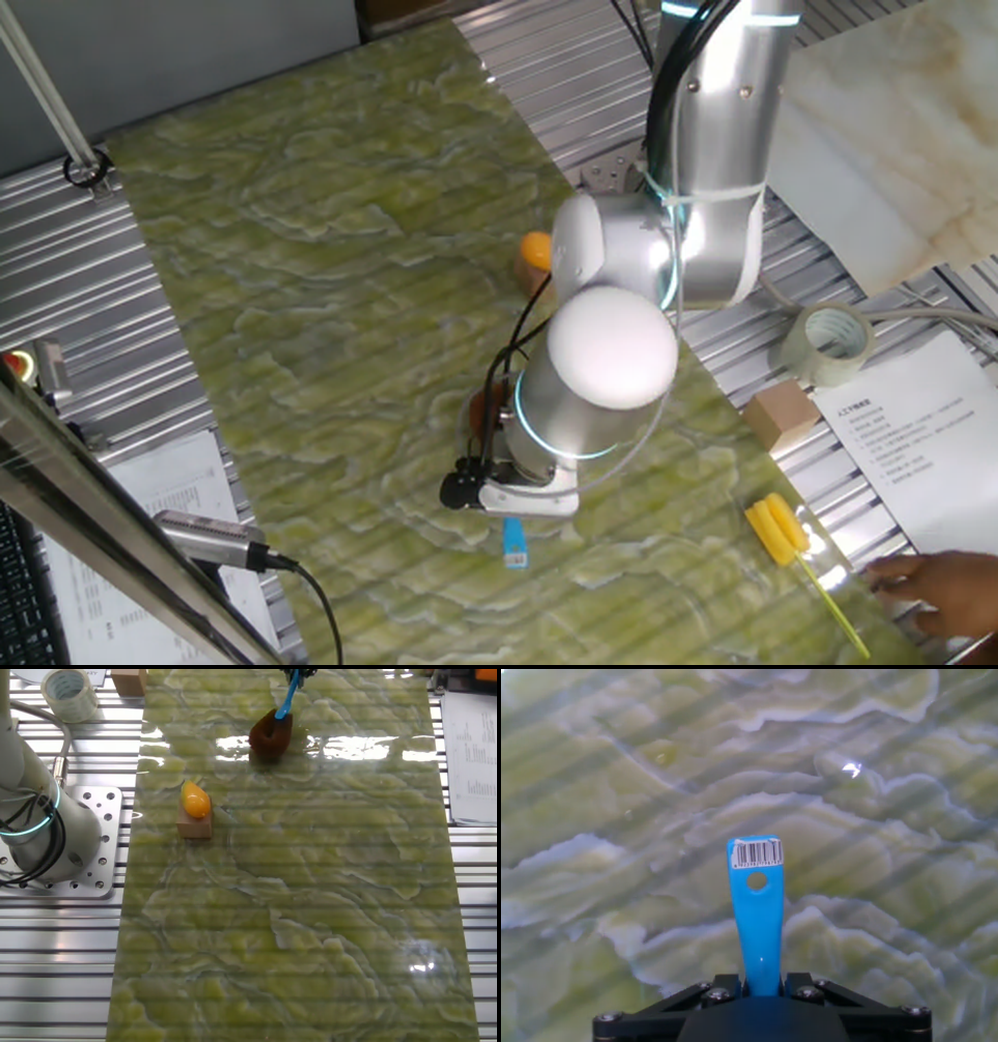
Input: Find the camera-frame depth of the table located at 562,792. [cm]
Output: 28.3 cm
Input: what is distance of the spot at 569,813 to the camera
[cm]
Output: 28.4 cm
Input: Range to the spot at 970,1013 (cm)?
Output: 33.0 cm
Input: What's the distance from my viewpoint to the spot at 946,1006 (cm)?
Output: 32.7 cm
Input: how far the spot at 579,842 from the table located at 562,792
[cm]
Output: 3.1 cm
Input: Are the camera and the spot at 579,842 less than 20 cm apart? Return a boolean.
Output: false
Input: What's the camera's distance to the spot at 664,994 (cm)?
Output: 29.9 cm
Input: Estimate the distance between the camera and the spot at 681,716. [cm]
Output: 29.0 cm
